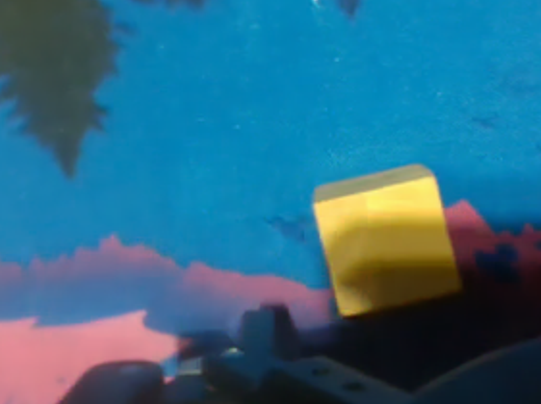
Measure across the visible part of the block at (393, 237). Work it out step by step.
Physical span ~ 2.9 cm
Edges: (326, 254), (446, 225)
Apparent span = sqrt((446 - 326)**2 + (254 - 225)**2) = 123 px
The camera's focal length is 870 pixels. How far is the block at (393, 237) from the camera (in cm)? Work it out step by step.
Distance = focal length * physical span / apparent span = 870 * 2.9 / 123 = 20.5 cm
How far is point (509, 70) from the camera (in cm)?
23.5
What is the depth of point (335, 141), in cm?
23.7
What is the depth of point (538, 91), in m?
0.234
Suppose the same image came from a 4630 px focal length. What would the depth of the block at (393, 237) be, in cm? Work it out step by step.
Distance = focal length * physical span / apparent span = 4630 * 2.9 / 123 = 109.2 cm
